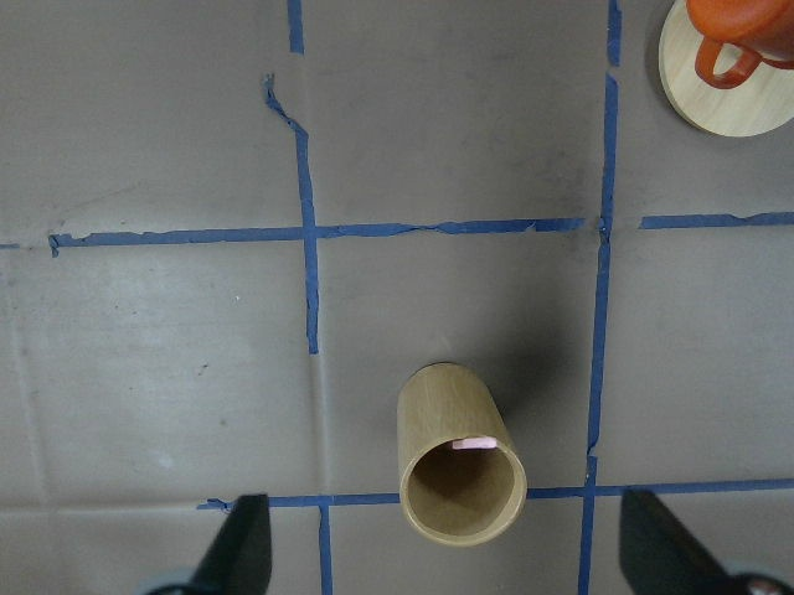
Q1. If a scanner moves across this frame right to left, which of the wooden tumbler or the orange mug gets scanned earlier?
A: the orange mug B: the wooden tumbler
A1. A

Q2. Which direction, left or right, should a viewer glance to move from the orange mug over to the wooden tumbler in this picture?
A: left B: right
A2. A

Q3. If they were exactly equal in size, which would fill more of the frame: the wooden tumbler or the orange mug?
A: the orange mug B: the wooden tumbler
A3. A

Q4. If you covered the half of the photo that doesn't show the part of the round wooden stand seen at (712, 113), which half would stay visible, left or right?
A: left B: right
A4. B

Q5. Should the photographer's focus distance for the orange mug be set farther or nearer compared with that for the wooden tumbler?
A: farther B: nearer
A5. B

